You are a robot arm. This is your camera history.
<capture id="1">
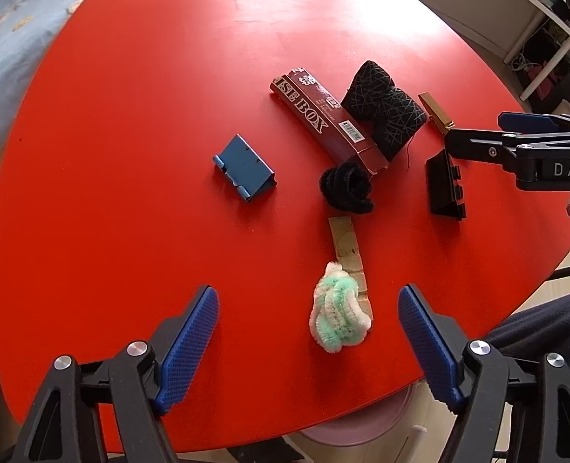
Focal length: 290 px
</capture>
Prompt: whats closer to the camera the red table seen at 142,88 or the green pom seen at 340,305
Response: green pom

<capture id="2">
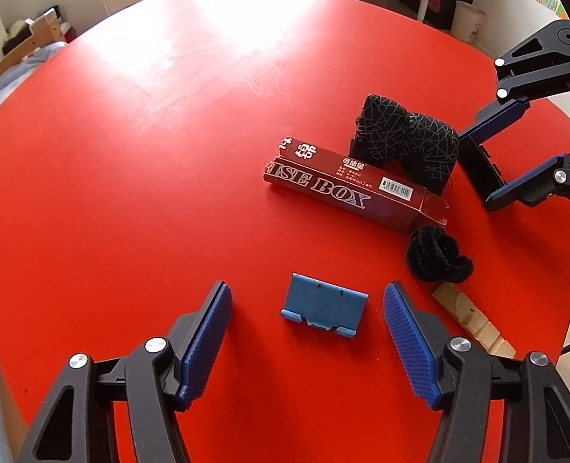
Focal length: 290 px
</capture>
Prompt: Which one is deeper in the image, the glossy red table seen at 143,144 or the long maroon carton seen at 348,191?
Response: glossy red table

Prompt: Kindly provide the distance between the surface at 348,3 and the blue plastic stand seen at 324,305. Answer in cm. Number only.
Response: 37.7

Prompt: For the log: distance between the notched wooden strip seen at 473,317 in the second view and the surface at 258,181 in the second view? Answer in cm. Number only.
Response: 13.0

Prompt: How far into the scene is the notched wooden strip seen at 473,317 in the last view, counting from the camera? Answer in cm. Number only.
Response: 10.8

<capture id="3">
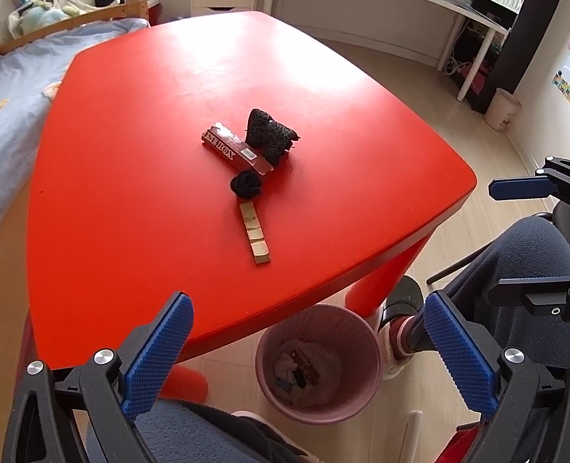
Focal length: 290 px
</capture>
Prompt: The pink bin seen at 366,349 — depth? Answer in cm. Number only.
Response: 47.5

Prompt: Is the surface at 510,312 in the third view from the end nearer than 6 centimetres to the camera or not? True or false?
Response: False.

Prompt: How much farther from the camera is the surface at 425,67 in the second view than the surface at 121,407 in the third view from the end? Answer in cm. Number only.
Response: 15.3

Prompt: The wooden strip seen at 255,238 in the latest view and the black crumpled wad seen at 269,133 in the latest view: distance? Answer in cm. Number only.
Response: 10.4

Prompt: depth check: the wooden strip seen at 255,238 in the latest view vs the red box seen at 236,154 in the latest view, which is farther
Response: red box

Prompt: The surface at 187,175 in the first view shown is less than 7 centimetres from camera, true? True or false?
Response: False.

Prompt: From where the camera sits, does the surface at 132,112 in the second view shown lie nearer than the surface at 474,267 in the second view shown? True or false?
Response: False.

